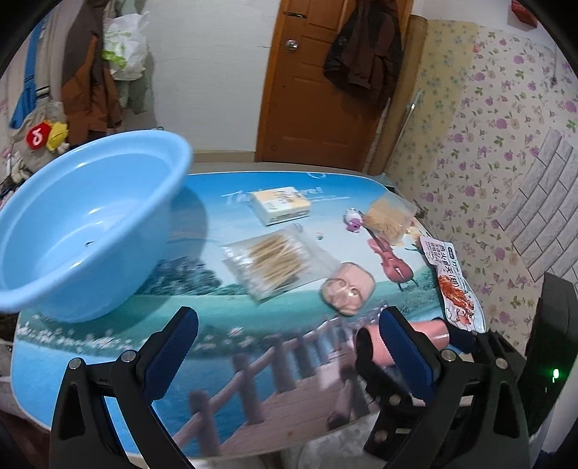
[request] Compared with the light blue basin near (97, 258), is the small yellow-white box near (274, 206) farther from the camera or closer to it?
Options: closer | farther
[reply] farther
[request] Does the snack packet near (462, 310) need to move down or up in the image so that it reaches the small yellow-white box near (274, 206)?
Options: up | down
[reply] up
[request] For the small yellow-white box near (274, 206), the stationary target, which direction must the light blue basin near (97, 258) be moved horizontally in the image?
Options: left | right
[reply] right
